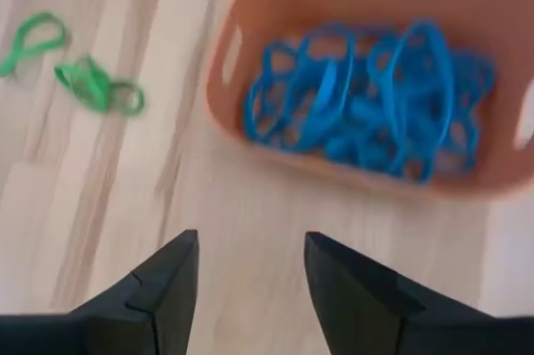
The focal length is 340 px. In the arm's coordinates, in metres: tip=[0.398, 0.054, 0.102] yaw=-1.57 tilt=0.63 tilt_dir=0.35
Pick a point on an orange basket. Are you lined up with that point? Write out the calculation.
Orange basket: pixel (505, 29)
Going straight down, the gripper lands at: (279, 254)
Error right in the image ≈ 0.118 m
Error up in the image ≈ 0.108 m
Image right, in the arm's axes = (cos(yaw), sin(yaw)) = (cos(-1.57), sin(-1.57)) = (0.001, -1.000)
Image up, in the arm's axes = (-sin(yaw), cos(yaw)) = (1.000, 0.001)
Move = error right × image right + error up × image up = 0.118 × (0.001, -1.000) + 0.108 × (1.000, 0.001) = (0.108, -0.118) m
Target = tip + move = (0.398, 0.054) + (0.108, -0.118) = (0.506, -0.064) m
Distance to move = √(0.108² + (-0.118)²) = 0.160 m
Lined up (within 0.02 m)? 0.160 ≥ 0.02, so no
